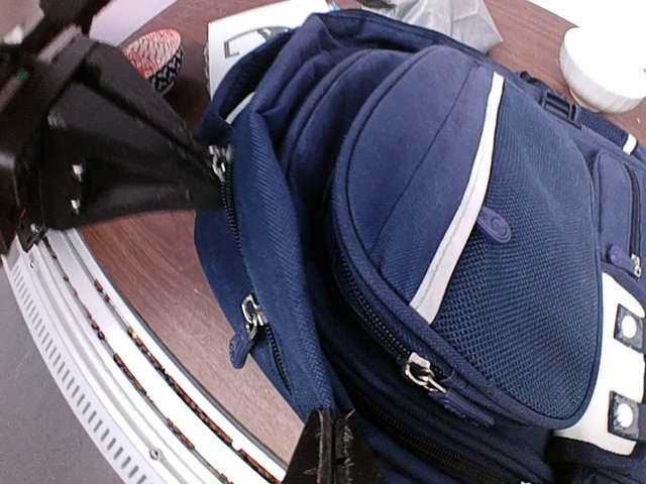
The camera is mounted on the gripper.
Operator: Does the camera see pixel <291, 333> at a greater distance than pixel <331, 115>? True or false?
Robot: False.
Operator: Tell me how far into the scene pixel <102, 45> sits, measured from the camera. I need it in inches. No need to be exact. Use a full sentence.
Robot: From the viewpoint of this photo, pixel <102, 45> is 4 inches away.
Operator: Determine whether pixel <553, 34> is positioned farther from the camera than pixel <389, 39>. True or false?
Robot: True.
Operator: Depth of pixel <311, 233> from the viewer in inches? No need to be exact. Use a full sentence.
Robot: The scene depth at pixel <311, 233> is 5 inches.
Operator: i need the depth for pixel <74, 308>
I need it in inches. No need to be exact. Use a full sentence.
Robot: The estimated depth of pixel <74, 308> from the camera is 11 inches.
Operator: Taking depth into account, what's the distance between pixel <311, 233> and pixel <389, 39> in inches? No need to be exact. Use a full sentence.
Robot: The direct distance between pixel <311, 233> and pixel <389, 39> works out to 7 inches.
